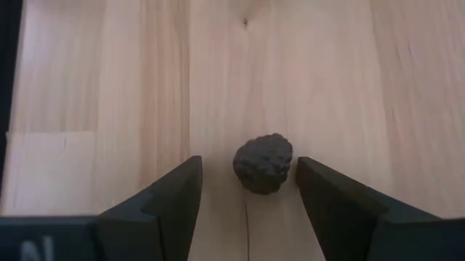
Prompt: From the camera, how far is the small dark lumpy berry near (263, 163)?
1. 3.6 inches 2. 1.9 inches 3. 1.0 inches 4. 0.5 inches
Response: 1

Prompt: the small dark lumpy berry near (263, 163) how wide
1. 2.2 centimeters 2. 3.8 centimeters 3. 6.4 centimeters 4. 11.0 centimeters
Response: 1

